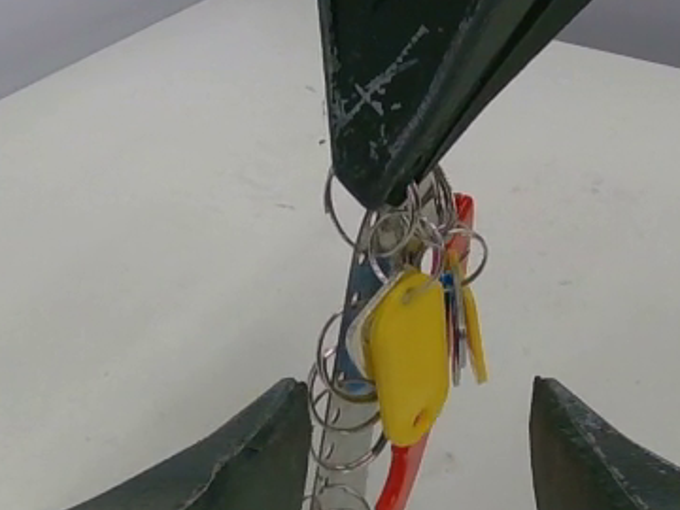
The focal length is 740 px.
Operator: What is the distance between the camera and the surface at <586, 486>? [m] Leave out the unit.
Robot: 0.091
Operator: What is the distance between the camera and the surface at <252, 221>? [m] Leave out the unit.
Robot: 0.453
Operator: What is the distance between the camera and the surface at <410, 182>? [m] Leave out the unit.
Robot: 0.148
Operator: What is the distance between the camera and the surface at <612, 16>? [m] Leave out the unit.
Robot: 0.615
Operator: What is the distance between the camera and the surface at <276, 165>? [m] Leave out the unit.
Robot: 0.499
